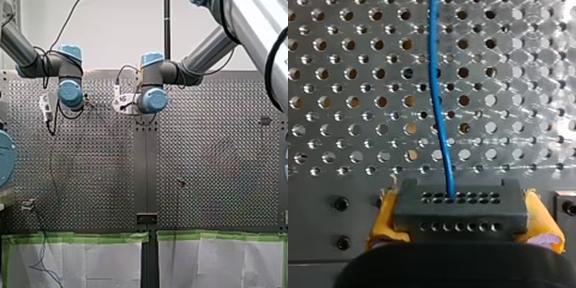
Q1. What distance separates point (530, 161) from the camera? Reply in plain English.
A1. Looks like 27.1 cm.

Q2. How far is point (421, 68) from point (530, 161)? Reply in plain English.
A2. The distance is about 10.5 cm.

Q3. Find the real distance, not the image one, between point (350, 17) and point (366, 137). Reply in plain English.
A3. They're about 8.4 cm apart.

